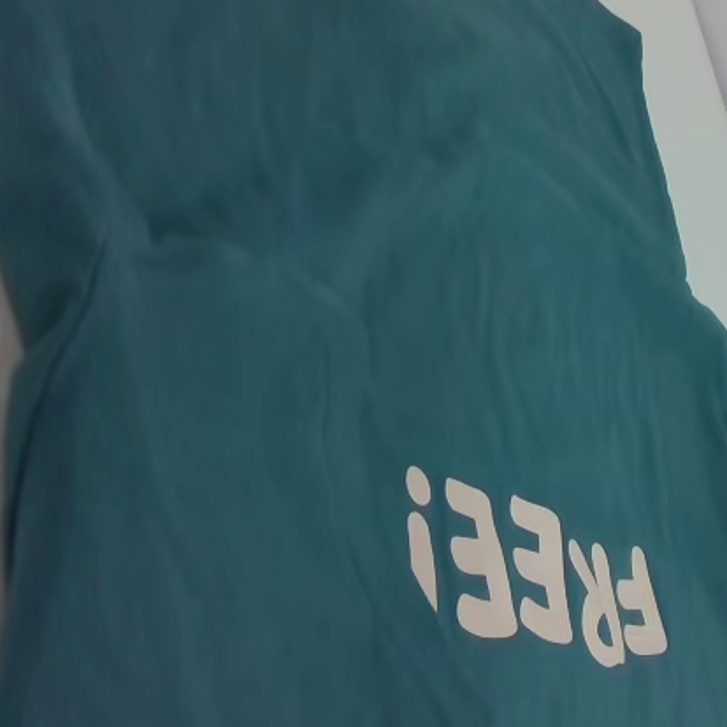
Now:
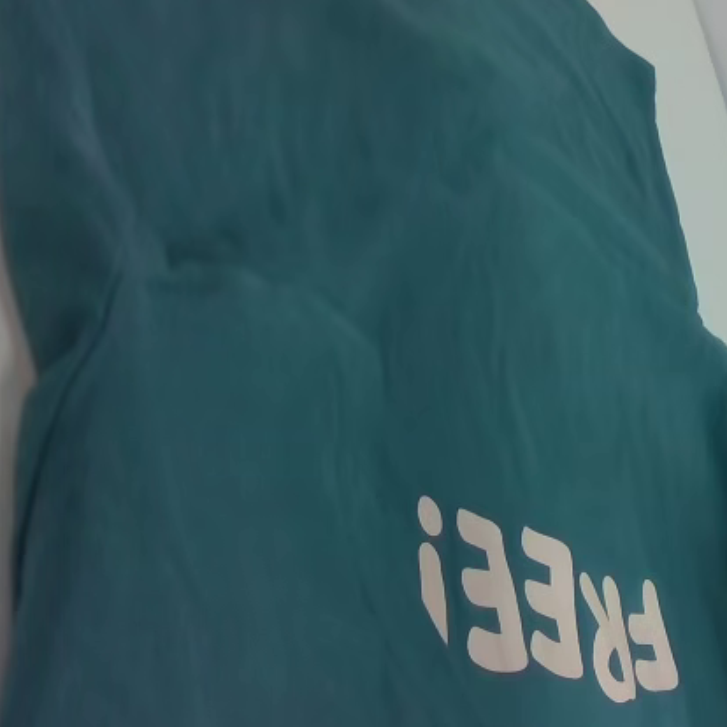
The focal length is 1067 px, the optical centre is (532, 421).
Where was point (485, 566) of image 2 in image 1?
[474, 534]
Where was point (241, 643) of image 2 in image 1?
[232, 612]
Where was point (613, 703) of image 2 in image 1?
[602, 667]
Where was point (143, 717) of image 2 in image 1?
[136, 684]
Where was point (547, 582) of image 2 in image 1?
[535, 549]
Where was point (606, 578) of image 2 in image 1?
[595, 545]
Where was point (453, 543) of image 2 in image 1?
[442, 512]
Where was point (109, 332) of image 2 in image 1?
[95, 307]
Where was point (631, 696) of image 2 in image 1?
[620, 660]
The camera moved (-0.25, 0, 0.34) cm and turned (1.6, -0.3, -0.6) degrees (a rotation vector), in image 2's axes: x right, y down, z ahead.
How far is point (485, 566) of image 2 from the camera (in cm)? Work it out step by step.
In image 1: (474, 534)
Lens distortion: small
Corrected for the turn = (474, 534) rotated by (-1.6, 0.3, 0.6) degrees = (478, 564)
Disparity in x = 478 − 485 = -7 px, too small to triangulate
Depth by eye ≈ 35.8 cm
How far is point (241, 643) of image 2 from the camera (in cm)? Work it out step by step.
In image 1: (232, 612)
Lens distortion: small
Corrected for the turn = (232, 612) rotated by (-1.6, 0.3, 0.6) degrees = (234, 639)
Disparity in x = 234 − 241 = -7 px, too small to triangulate
Depth by eye ≈ 24.5 cm
